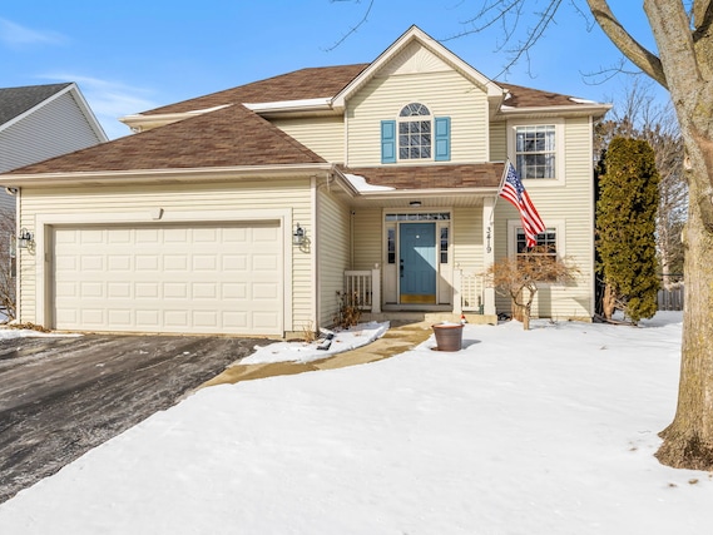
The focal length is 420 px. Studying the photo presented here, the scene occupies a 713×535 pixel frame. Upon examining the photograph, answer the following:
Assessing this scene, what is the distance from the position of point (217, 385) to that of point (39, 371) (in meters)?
2.68

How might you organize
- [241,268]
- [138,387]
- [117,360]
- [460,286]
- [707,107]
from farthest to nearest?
1. [460,286]
2. [241,268]
3. [117,360]
4. [138,387]
5. [707,107]

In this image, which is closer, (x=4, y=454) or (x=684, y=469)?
(x=684, y=469)

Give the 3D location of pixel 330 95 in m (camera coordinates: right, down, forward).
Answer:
(-0.72, -4.72, 11.62)

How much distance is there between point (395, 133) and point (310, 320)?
18.9ft

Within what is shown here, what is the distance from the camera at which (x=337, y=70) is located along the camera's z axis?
13.7 metres

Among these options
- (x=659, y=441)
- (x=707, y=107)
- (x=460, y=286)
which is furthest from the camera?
(x=460, y=286)

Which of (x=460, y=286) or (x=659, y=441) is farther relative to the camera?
(x=460, y=286)

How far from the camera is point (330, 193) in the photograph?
8.76 m

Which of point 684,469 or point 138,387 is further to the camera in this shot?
point 138,387

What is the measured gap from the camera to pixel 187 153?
8.38 meters

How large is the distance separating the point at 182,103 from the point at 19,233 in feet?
20.8

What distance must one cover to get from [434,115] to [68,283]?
9103 millimetres

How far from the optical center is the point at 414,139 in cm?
1097

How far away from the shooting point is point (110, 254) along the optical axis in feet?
27.2

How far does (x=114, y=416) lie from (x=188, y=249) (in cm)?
464

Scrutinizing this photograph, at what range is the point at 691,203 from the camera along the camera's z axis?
114 inches

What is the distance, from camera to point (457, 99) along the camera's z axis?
35.1 ft

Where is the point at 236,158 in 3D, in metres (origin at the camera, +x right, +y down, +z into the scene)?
(-2.26, -2.05, 7.93)

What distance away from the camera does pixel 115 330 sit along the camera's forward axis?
8259 mm

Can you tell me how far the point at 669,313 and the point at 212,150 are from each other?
45.6 ft

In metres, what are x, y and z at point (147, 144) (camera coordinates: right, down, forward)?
(-4.44, -2.61, 8.96)

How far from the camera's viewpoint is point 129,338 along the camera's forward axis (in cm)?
777
